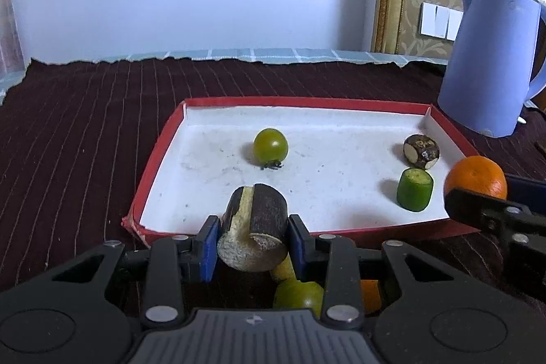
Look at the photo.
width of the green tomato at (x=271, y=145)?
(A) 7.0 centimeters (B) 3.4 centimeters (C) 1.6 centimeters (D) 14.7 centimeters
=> (B)
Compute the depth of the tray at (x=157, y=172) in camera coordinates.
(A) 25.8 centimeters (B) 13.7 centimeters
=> (A)
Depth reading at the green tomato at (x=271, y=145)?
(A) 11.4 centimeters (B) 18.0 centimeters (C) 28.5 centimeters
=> (C)
